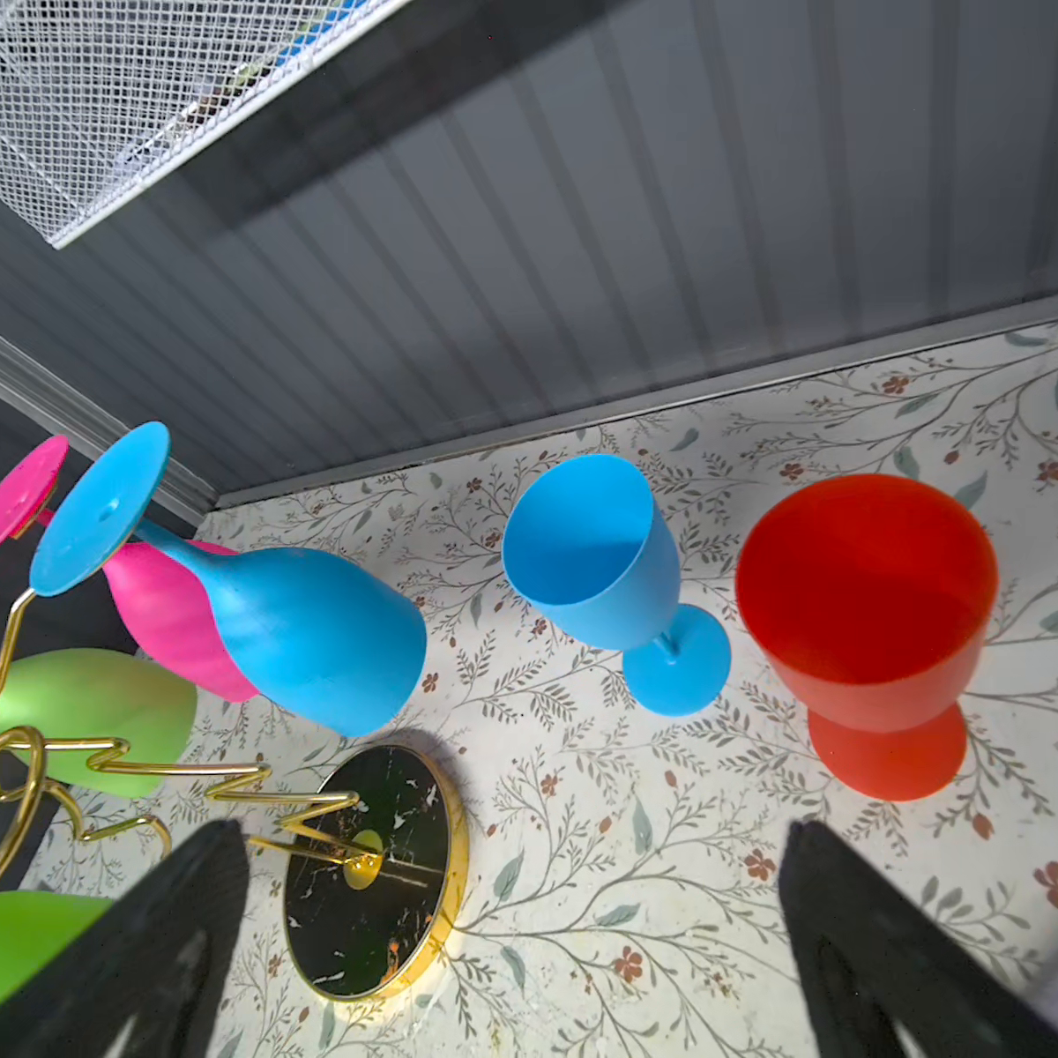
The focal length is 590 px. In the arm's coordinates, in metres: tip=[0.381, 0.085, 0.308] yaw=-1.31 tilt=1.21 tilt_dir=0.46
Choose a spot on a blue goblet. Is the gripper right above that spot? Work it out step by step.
Blue goblet: at (589, 545)
Going straight down, the gripper lands at: (788, 981)
Gap right in the image: about -0.039 m
Gap up in the image: about 0.192 m
Image right, in the arm's axes = (cos(yaw), sin(yaw)) = (cos(-1.31), sin(-1.31)) = (0.258, -0.966)
Image up, in the arm's axes = (-sin(yaw), cos(yaw)) = (0.966, 0.258)
Move = gap right * image right + gap up * image up = -0.039 * (0.258, -0.966) + 0.192 * (0.966, 0.258) = (0.175, 0.087) m
Goal = tip + move = (0.381, 0.085) + (0.175, 0.087) = (0.556, 0.172) m
Length of the move = sqrt(0.175^2 + 0.087^2) = 0.195 m
Lined up (within 0.02 m)? 0.195 >= 0.02, so no
